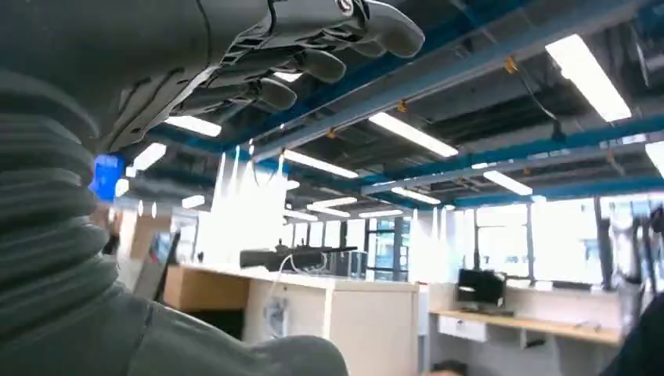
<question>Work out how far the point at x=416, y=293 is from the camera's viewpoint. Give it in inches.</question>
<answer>23.2 inches</answer>
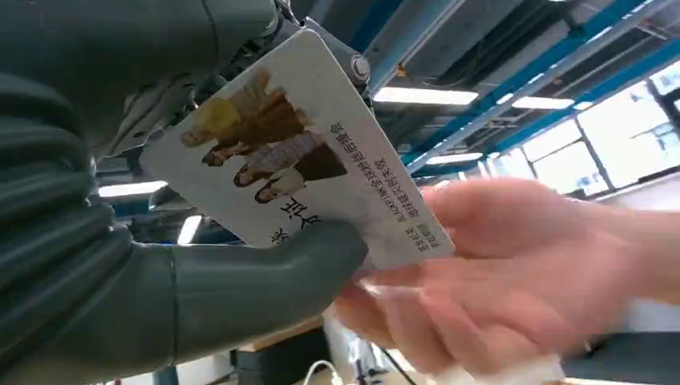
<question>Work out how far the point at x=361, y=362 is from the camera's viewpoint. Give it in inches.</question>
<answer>32.5 inches</answer>
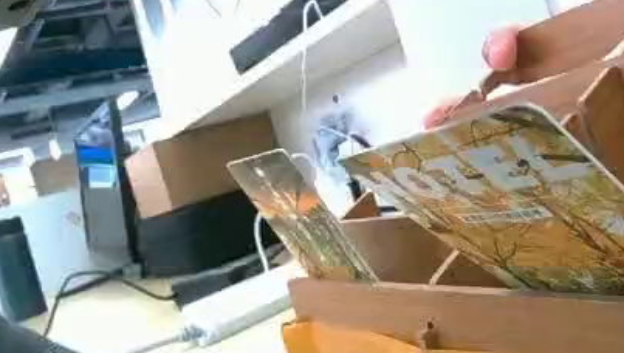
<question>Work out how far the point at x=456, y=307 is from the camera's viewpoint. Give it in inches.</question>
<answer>6.1 inches</answer>
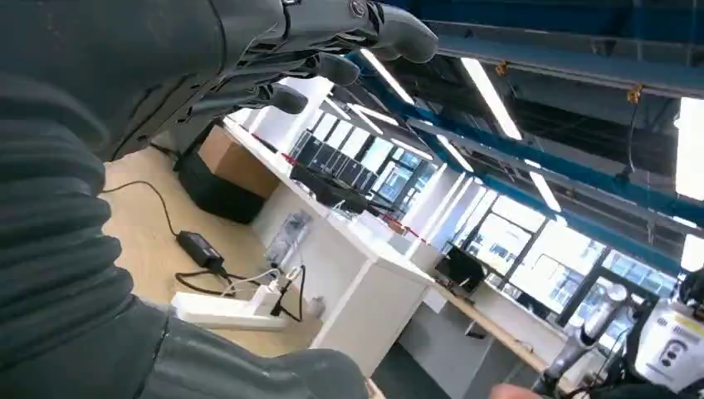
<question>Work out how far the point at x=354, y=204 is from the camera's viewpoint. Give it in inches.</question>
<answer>31.4 inches</answer>
